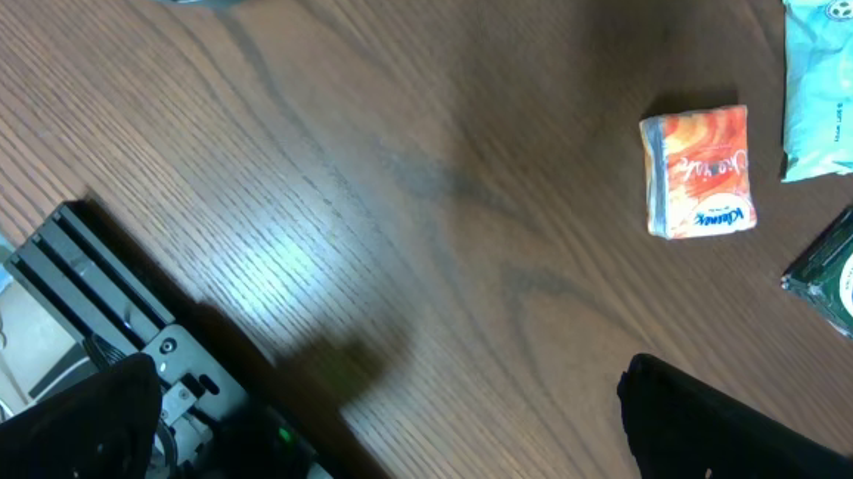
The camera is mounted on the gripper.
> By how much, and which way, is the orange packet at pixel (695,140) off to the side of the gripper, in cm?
Best guess: 17.5 cm to the right.
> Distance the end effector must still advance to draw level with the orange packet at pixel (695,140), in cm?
19.0 cm.
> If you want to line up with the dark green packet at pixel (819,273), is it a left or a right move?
For the dark green packet at pixel (819,273), it's right.
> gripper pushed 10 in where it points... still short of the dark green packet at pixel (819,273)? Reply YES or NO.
NO.
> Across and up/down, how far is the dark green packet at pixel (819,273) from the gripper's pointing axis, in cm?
In the gripper's frame, pointing the fingers straight at the dark green packet at pixel (819,273) calls for a shift of 26.3 cm to the right and 8.6 cm down.
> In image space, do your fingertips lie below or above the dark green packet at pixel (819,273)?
In the photo, the fingertips are below the dark green packet at pixel (819,273).
